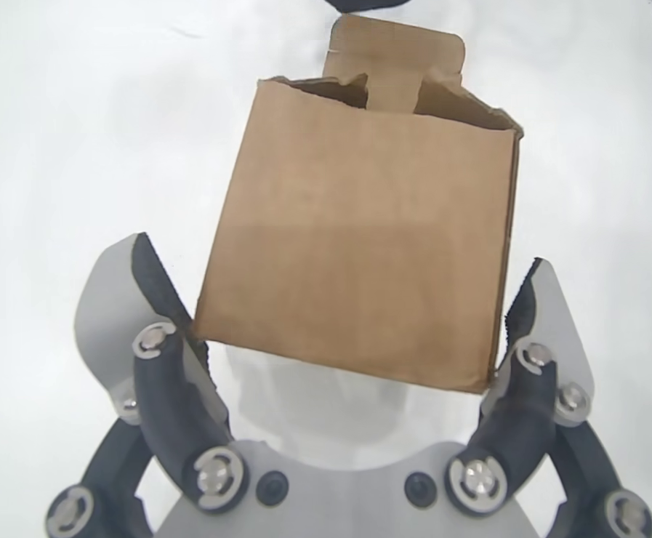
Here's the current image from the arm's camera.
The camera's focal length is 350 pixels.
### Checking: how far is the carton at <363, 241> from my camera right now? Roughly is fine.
4 inches

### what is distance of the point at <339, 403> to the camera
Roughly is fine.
6 inches

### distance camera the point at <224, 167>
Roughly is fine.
7 inches

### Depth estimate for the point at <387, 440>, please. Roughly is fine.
6 inches

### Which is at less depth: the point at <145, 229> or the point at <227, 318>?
the point at <227, 318>

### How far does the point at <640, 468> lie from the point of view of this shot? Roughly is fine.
6 inches

